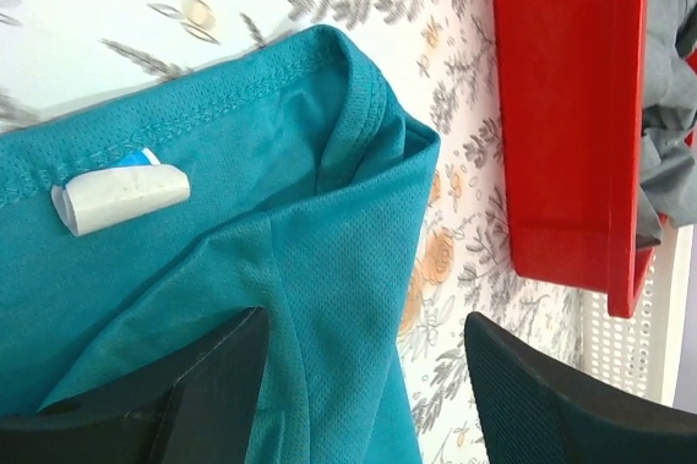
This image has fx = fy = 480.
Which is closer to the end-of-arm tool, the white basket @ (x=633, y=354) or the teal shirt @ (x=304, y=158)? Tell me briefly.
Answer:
The answer is the teal shirt.
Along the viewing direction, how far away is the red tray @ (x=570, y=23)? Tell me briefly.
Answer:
The camera is 24.6 centimetres from the red tray @ (x=570, y=23).
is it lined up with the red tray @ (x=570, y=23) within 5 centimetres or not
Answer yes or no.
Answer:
No
